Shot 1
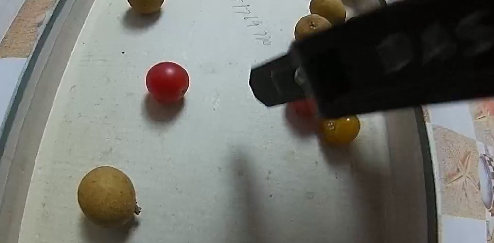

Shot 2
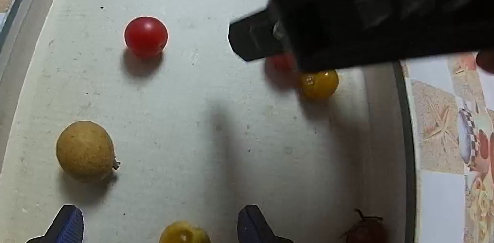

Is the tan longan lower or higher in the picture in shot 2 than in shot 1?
higher
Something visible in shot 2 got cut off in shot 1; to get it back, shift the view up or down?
down
